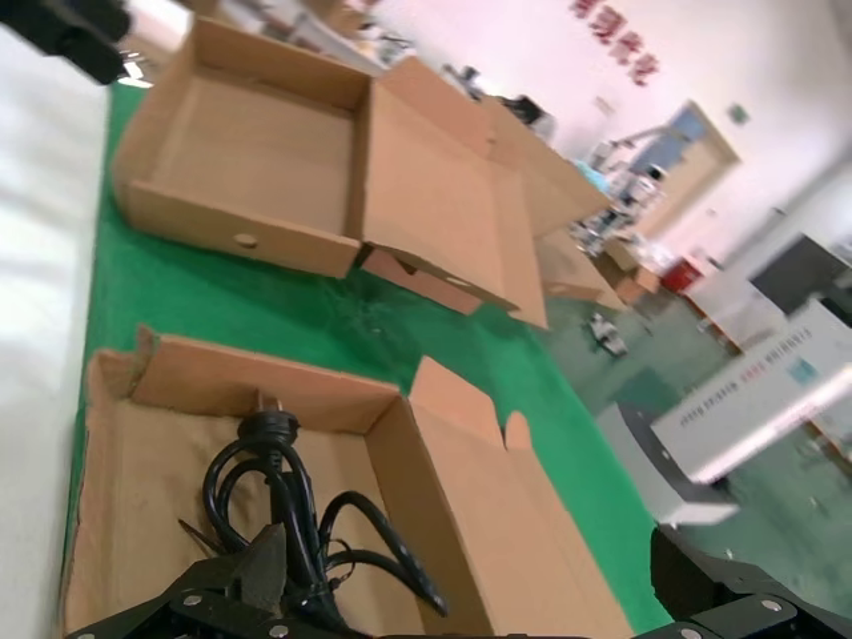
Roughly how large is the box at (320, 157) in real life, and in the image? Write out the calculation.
Real span ≈ 42.4 cm
Edges: (133, 119), (522, 198)
Span in the image = √((522 − 133)² + (198 − 119)²) = 397 px
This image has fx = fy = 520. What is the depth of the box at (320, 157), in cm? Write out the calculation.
Distance from the camera = focal length × real span / span in the image = 520 × 42.4 / 397 = 55.5 cm
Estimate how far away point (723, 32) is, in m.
4.778
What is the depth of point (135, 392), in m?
0.298
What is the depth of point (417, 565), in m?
0.221
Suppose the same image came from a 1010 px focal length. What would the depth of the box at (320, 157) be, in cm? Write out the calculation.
Distance from the camera = focal length × real span / span in the image = 1010 × 42.4 / 397 = 107.9 cm
